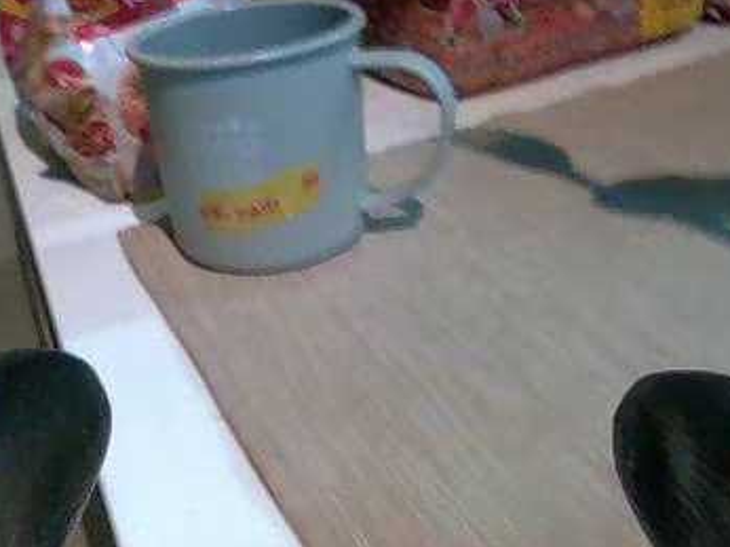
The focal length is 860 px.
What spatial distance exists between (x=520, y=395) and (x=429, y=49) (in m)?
0.255

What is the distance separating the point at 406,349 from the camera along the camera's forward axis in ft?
0.867

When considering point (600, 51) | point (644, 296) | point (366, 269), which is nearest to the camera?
point (644, 296)

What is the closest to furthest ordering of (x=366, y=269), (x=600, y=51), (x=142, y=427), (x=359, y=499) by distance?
(x=359, y=499) < (x=142, y=427) < (x=366, y=269) < (x=600, y=51)

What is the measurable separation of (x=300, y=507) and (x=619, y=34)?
1.182 ft

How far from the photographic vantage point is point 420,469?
218 millimetres

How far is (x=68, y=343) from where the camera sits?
290 mm

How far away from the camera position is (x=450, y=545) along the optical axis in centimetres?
19.6

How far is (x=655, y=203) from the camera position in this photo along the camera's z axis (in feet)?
1.087

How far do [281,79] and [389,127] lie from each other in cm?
15.8

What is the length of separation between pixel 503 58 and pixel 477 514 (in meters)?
0.304

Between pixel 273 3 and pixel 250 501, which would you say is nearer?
pixel 250 501

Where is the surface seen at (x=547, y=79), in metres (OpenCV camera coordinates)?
(0.095, -0.102, 0.469)

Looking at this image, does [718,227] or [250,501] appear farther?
[718,227]

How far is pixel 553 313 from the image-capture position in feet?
0.900

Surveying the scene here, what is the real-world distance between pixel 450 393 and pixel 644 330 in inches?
2.51

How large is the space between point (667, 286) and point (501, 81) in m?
0.206

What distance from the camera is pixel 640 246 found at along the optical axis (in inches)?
11.99

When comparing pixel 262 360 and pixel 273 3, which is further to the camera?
pixel 273 3

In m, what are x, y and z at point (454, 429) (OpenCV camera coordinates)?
(0.023, 0.042, 0.230)

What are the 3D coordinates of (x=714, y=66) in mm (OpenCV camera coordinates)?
(175, -104, 455)

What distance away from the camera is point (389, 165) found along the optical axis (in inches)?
15.26

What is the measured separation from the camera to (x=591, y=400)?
0.774ft
